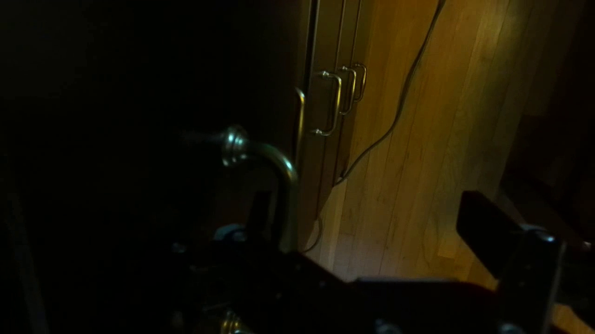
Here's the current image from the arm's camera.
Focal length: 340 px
What is the distance between the camera and the wood floor near x=399, y=185?
Answer:
1264 mm.
How far does the camera sit from the spot at pixel x=535, y=221?
Answer:
862 mm.
Guess how far the spot at pixel x=339, y=262 is from the lens.
Answer:
1453 mm.
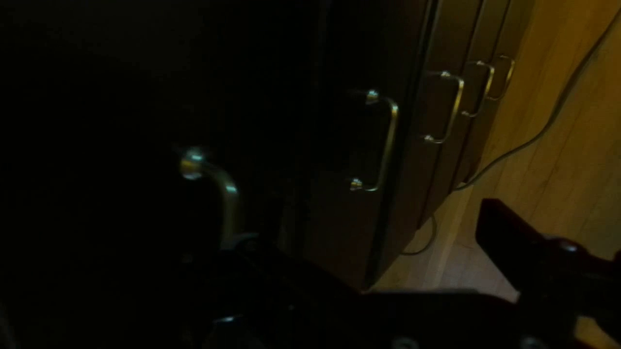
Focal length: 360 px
What is the distance between the camera and the wood floor near x=572, y=164?
Answer:
1013 mm.
How far does the camera sit from the spot at pixel x=371, y=146?
Answer:
399 mm.
Guess how far the spot at pixel x=356, y=89 is from the lens.
Answer:
332 mm.
